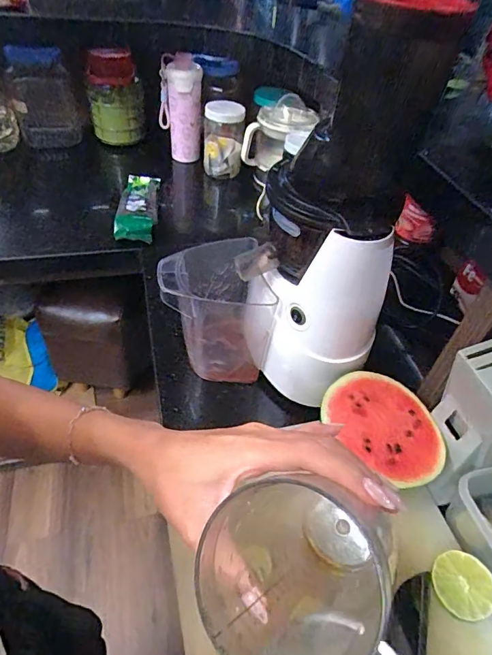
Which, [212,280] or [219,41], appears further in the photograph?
[219,41]

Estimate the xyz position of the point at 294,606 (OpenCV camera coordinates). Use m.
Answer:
(0.035, 0.201, 0.307)

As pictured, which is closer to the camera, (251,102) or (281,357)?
(281,357)

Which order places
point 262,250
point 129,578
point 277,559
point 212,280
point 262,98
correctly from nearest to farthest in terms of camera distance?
point 277,559, point 262,250, point 212,280, point 262,98, point 129,578

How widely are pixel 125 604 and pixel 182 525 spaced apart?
1124 mm

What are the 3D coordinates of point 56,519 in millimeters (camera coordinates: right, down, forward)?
(-573, 579, 1285)

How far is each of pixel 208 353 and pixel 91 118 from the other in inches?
31.64

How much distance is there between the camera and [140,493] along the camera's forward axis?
4.283 feet

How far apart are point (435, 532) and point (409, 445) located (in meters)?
0.108

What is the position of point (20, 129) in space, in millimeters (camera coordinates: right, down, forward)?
(-543, -478, 1023)

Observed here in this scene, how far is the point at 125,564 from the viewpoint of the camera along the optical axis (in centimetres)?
120.0

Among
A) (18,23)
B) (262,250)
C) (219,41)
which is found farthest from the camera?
(219,41)

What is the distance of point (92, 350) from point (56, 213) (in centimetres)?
39.5

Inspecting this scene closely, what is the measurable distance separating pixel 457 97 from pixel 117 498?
1.300 m

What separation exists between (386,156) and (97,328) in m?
0.840

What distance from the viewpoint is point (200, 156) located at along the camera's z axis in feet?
3.369

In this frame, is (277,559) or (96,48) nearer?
(277,559)

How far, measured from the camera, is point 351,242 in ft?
1.381

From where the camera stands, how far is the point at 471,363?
415 millimetres

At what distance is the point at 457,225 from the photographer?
2.345ft

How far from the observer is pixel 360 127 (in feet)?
1.808

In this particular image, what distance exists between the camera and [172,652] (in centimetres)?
105.5

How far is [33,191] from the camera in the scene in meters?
1.160
